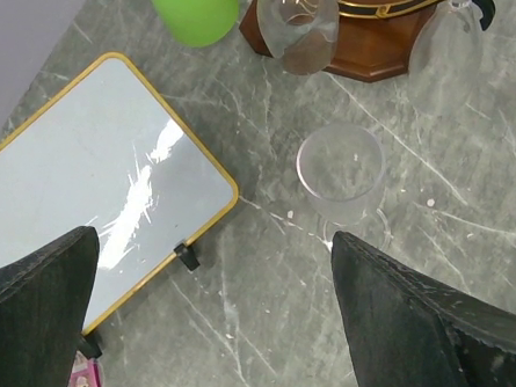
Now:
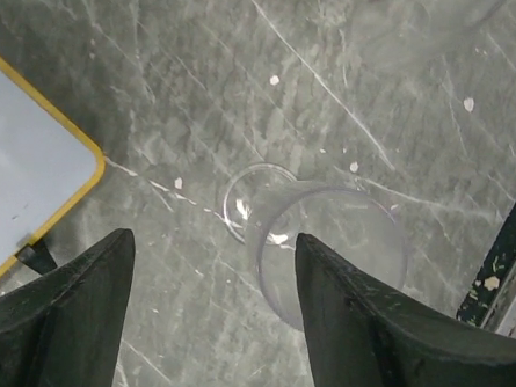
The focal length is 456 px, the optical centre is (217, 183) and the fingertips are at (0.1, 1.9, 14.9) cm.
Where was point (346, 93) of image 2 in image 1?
[420, 147]
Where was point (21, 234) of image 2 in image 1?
[179, 239]
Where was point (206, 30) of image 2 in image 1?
[314, 112]
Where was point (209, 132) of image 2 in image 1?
[313, 178]
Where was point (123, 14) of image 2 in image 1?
[259, 106]
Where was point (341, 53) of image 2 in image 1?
[415, 121]
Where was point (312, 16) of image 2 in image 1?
[391, 98]
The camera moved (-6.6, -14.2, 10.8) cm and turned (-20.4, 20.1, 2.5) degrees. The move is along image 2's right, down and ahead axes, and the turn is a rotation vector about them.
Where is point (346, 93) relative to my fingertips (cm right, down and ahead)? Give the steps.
In image 1: (420, 147)
Lens distortion: small
Without the rotation = (420, 147) rotated by (20.4, -20.1, -2.5) degrees = (252, -25)
Parallax in y = -25 - 93 = -118 px
Pixels from centre = -25 - 183 = -208 px
Depth = (focal length * move down - pixels from centre * move ahead) / parallax = (456 * (-14.2) - (-208) * 10.8) / (-118) = (-6475.2 - (-2246.4)) / (-118) = -4228.8 / (-118) = 35.8 cm
Right of the camera = (x - centre x) * depth / focal length = (346 - 217) * 35.8 / 456 = 10.1 cm
Down from the camera = (y - centre y) * depth / focal length = (93 - 183) * 35.8 / 456 = -7.1 cm
Offset = (right, down, depth) - fingertips = (10.1, -7.1, 35.8) - (0.1, 1.9, 14.9) = (10.0, -9.0, 20.9) cm
Would closing now pinch that exact spot? no
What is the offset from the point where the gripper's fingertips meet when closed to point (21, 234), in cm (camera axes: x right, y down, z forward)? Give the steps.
In image 1: (179, 239)
Lens distortion: small
Without the rotation = (179, 239) rotated by (20.4, -20.1, -2.5) degrees = (0, 76)
Parallax in y = 76 - 234 = -158 px
Pixels from centre = 76 - 183 = -107 px
Depth = (focal length * move down - pixels from centre * move ahead) / parallax = (456 * (-14.2) - (-107) * 10.8) / (-158) = (-6475.2 - (-1155.6)) / (-158) = -5319.6 / (-158) = 33.7 cm
Right of the camera = (x - centre x) * depth / focal length = (21 - 217) * 33.7 / 456 = -14.5 cm
Down from the camera = (y - centre y) * depth / focal length = (234 - 183) * 33.7 / 456 = 3.8 cm
Offset = (right, down, depth) - fingertips = (-14.5, 3.8, 33.7) - (0.1, 1.9, 14.9) = (-14.6, 1.9, 18.8) cm
Would closing now pinch that exact spot? no
